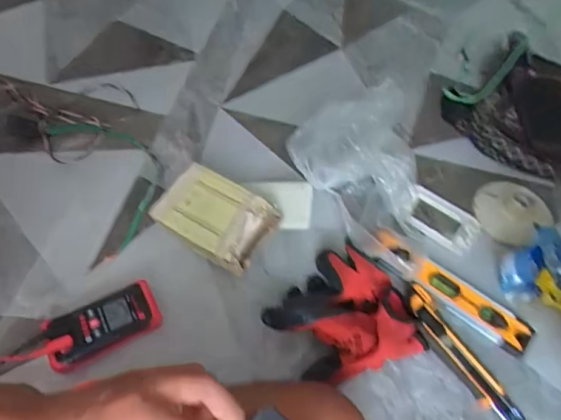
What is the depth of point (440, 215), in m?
0.604
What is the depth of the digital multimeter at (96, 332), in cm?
49.2
